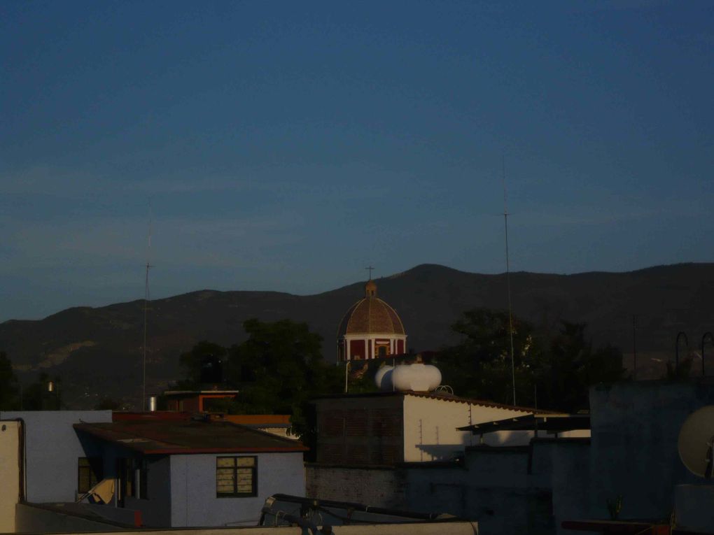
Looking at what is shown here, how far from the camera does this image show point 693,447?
1421cm

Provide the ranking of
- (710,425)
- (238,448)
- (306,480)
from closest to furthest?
(710,425), (238,448), (306,480)

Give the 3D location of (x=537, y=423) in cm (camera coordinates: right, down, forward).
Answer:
(526, 454, 3247)

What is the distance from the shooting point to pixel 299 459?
97.5 feet

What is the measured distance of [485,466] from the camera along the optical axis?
30.6m

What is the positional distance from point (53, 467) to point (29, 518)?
14.0 feet

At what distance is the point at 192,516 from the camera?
28.1m

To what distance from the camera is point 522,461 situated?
29031 mm

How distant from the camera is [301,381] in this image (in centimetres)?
6475

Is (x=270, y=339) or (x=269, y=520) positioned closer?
(x=269, y=520)

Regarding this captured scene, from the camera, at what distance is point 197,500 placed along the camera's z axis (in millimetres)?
28172

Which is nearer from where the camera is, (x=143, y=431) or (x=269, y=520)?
(x=269, y=520)

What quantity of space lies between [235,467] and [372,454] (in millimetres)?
10817

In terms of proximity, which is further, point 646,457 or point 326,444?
point 326,444

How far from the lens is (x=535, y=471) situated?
93.4 ft

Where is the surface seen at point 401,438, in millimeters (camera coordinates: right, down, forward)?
(1500, 5765, 37719)

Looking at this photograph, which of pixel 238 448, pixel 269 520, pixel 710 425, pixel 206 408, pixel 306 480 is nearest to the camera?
pixel 710 425

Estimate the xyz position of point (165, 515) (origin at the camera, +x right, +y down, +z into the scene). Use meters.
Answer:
(-4.84, 6.28, 28.23)

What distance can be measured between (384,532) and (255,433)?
707 inches

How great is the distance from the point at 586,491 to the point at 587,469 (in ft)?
1.51

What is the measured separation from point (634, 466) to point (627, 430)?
71 cm

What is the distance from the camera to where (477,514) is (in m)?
30.6

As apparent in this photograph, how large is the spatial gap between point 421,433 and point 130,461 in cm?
1135
